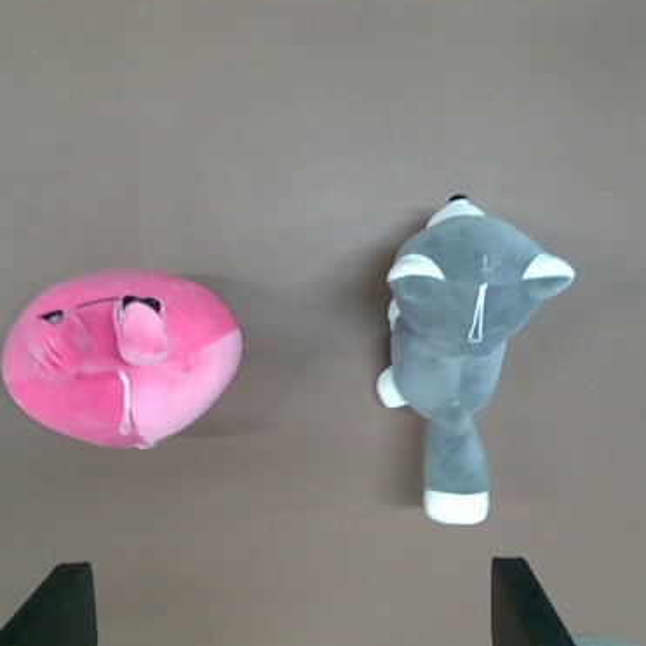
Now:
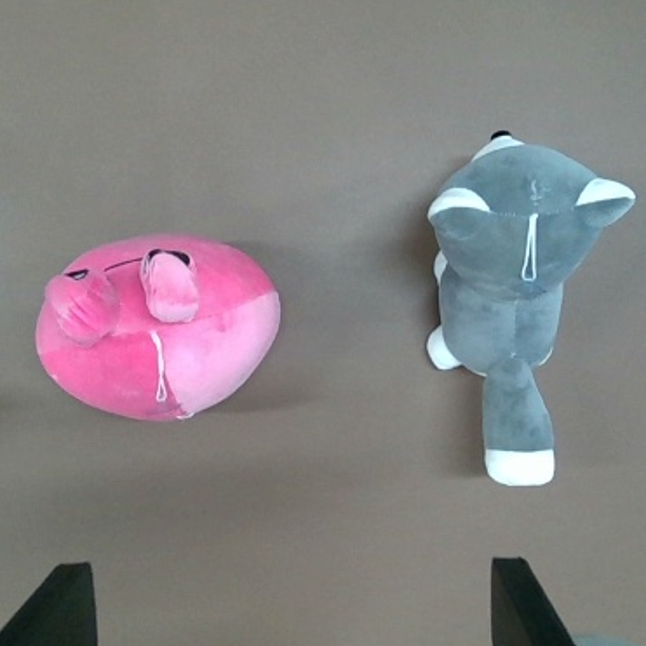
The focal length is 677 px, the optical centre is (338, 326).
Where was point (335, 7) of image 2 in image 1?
[310, 57]
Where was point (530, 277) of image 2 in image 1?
[476, 339]
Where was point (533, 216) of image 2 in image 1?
[483, 286]
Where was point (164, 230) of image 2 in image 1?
[133, 264]
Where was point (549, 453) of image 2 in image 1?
[483, 495]
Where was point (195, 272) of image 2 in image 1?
[166, 318]
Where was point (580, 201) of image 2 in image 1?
[526, 275]
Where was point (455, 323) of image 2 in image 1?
[405, 369]
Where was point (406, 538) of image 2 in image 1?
[347, 562]
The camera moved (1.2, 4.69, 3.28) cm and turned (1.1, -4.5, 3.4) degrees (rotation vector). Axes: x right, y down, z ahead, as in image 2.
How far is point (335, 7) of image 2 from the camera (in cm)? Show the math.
In image 1: (310, 57)
Lens distortion: small
Without the rotation = (310, 57) rotated by (-1.1, 4.5, -3.4) degrees = (348, 73)
Shift in y = 73 - 7 = 66 px
Pixels from centre = 73 - 326 = -253 px
Depth = (focal length * move down - pixels from centre * move ahead) / shift = (677 * 4.69 - (-253) * 3.28) / 66 = (3175.13 - (-829.84)) / 66 = 4004.97 / 66 = 60.7 cm
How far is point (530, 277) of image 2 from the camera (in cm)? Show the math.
In image 1: (476, 339)
Lens distortion: small
Without the rotation = (476, 339) rotated by (-1.1, 4.5, -3.4) degrees = (533, 342)
Shift in y = 342 - 277 = 65 px
Pixels from centre = 342 - 326 = 16 px
Depth = (focal length * move down - pixels from centre * move ahead) / shift = (677 * 4.69 - 16 * 3.28) / 65 = (3175.13 - 52.48) / 65 = 3122.65 / 65 = 48.0 cm
